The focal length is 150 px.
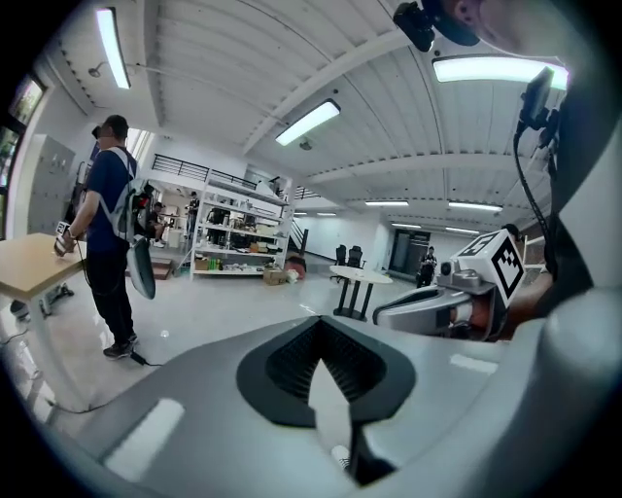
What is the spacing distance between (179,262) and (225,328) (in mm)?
2169

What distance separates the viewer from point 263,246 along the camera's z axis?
10.197 feet

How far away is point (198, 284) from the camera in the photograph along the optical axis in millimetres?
2055

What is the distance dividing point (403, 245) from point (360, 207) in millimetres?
2398

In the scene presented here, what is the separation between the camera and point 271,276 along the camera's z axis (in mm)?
2908

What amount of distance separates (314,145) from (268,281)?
9.312 ft

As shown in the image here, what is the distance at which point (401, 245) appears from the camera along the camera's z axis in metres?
5.572

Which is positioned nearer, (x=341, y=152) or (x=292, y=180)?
(x=341, y=152)

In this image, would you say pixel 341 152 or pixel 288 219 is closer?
pixel 341 152

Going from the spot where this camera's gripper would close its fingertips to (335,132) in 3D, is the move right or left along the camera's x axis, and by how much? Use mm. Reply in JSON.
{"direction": "right", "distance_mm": 313}

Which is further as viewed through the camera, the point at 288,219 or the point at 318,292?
the point at 288,219

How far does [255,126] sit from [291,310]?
10.300ft

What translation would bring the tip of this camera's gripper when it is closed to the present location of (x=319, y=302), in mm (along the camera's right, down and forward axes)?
(58, 997, 2483)

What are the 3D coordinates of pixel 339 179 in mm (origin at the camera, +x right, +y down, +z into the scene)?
(649, -1800, 3748)

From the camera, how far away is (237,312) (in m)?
1.690

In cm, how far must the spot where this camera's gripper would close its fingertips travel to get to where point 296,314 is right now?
216.1

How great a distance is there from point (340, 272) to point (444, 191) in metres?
3.223

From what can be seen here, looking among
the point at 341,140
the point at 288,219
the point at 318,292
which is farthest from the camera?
the point at 288,219

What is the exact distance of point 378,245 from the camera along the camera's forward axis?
555.0 centimetres

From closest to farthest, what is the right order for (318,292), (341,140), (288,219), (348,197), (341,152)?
(341,140), (341,152), (318,292), (288,219), (348,197)

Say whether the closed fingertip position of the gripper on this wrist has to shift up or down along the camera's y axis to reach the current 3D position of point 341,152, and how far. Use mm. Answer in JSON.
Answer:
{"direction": "up", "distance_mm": 1843}

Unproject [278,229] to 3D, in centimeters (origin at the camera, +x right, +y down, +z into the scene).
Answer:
(-87.0, -39.5, 336.2)

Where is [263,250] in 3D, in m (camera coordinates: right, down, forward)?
(-1.131, 0.100, 3.102)

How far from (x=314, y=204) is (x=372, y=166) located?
377.6 centimetres

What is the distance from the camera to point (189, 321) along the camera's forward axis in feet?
3.896

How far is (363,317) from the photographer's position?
2.208m

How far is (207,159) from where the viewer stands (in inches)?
209.51
